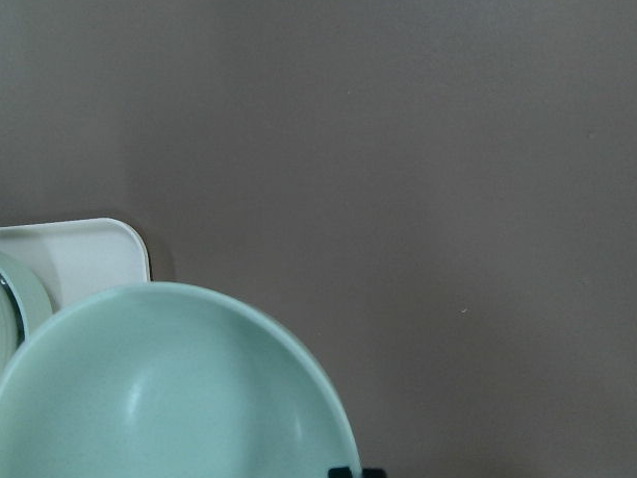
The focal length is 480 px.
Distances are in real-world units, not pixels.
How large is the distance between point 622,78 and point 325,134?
193 mm

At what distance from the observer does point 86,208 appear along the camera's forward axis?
0.394 meters

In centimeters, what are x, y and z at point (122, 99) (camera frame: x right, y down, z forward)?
(-15.6, -11.1, 38.0)

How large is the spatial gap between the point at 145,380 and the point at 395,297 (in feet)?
0.606

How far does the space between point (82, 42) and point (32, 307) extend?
21.3 centimetres

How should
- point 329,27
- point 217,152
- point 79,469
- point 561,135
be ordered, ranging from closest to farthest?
point 79,469, point 561,135, point 329,27, point 217,152

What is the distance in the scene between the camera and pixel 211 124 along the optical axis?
0.364m

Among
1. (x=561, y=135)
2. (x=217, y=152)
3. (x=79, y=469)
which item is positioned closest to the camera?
(x=79, y=469)

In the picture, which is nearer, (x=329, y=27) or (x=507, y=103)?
(x=507, y=103)

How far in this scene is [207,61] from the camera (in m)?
0.362

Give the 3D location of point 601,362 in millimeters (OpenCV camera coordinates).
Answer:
(185, 81, 316)

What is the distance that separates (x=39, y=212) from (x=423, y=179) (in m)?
0.317

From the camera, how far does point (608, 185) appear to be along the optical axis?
1.008ft

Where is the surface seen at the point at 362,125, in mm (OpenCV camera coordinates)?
(31, -80, 339)

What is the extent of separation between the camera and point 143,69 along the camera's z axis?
1.228 ft

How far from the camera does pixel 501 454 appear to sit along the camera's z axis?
33.4cm

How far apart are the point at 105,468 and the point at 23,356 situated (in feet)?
0.196

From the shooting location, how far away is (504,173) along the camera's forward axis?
1.052 ft

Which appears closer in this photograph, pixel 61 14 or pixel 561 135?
pixel 561 135

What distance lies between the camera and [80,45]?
385mm

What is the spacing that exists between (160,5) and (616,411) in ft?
1.423

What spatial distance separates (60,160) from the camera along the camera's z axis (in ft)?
1.300
